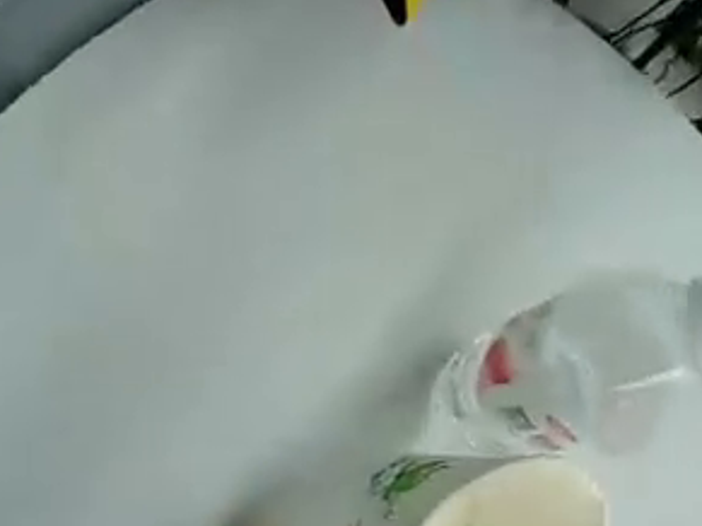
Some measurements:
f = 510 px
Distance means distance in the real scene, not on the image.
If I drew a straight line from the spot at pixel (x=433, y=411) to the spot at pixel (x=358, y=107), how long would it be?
approximately 0.182 m
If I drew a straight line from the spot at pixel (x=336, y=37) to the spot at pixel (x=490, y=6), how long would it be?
approximately 0.148 m
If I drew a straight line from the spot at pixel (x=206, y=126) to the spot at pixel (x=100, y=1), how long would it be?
approximately 0.144 m
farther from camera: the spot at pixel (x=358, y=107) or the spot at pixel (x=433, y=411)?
the spot at pixel (x=358, y=107)
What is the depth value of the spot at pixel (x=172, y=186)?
approximately 0.257 m
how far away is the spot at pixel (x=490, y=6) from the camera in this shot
approximately 0.376 m
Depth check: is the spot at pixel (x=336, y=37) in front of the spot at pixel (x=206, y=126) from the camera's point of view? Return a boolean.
false
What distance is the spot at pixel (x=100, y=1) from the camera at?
approximately 0.290 m
